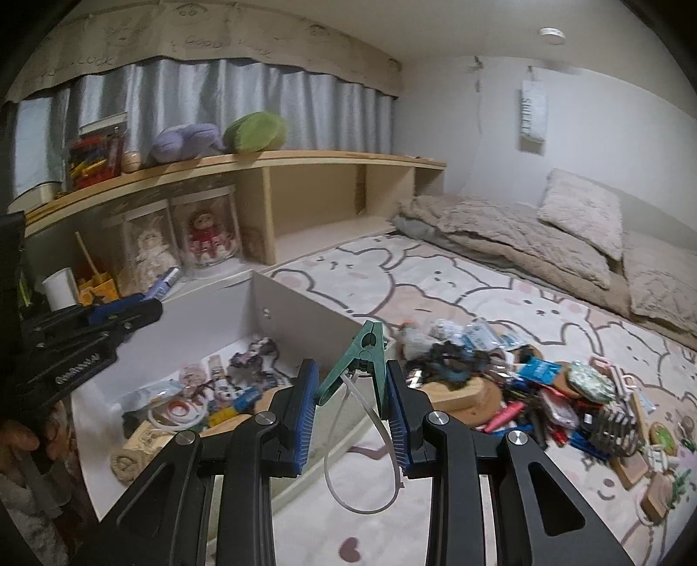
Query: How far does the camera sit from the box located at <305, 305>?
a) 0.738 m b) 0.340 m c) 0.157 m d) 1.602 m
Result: b) 0.340 m
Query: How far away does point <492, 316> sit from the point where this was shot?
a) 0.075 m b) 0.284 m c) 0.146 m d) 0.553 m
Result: d) 0.553 m
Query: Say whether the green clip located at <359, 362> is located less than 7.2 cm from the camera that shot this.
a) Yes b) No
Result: b) No
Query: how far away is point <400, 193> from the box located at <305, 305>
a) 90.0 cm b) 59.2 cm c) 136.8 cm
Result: a) 90.0 cm
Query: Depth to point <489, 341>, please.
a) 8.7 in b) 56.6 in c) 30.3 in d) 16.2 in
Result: d) 16.2 in
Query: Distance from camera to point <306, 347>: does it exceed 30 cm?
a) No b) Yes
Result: b) Yes
